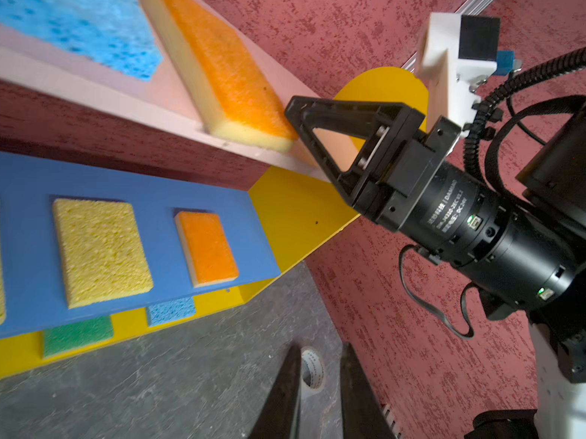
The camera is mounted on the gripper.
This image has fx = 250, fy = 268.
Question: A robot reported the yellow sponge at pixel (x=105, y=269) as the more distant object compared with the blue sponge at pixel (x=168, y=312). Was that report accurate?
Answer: no

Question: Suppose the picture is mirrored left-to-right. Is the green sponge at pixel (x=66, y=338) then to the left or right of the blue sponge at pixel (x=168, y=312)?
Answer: right

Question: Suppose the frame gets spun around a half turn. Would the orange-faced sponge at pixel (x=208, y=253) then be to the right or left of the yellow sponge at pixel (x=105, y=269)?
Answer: left

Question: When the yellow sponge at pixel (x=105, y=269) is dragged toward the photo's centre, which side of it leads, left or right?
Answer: right

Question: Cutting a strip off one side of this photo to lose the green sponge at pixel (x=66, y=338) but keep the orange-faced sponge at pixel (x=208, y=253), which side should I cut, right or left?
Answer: left

